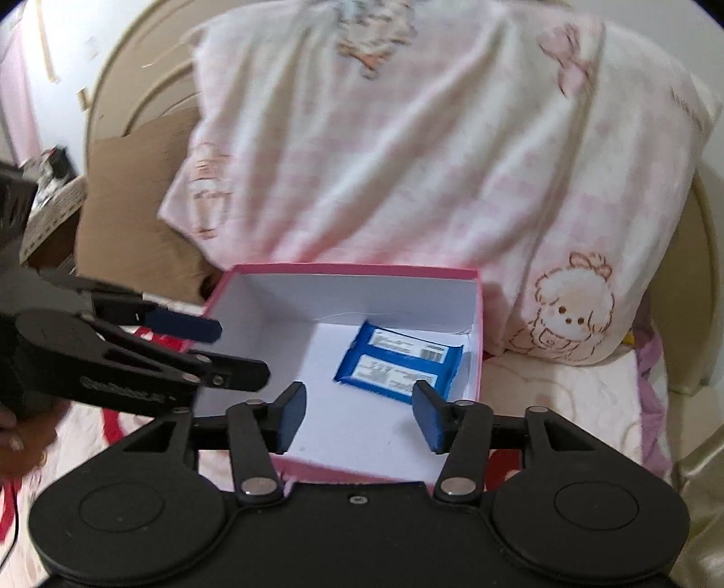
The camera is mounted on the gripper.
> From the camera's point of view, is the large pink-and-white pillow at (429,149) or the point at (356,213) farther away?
the point at (356,213)
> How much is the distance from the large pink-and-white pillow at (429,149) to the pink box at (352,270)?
14.3 centimetres
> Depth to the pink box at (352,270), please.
33.9 centimetres
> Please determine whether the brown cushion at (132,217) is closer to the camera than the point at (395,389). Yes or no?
no
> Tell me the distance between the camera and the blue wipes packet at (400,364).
35.3 centimetres
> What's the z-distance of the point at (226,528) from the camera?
4.5 centimetres
